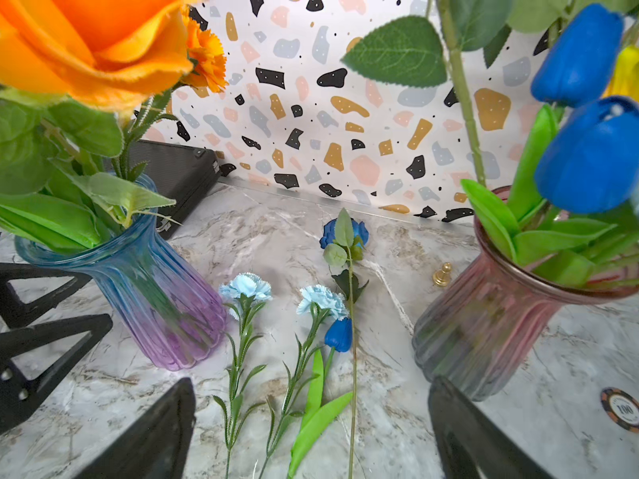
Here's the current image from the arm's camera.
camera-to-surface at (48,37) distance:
70mm
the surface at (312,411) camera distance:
301mm
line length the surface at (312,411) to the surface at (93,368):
293mm
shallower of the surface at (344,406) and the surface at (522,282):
the surface at (522,282)
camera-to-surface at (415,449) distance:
288mm
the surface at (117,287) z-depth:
236mm
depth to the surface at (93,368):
345mm
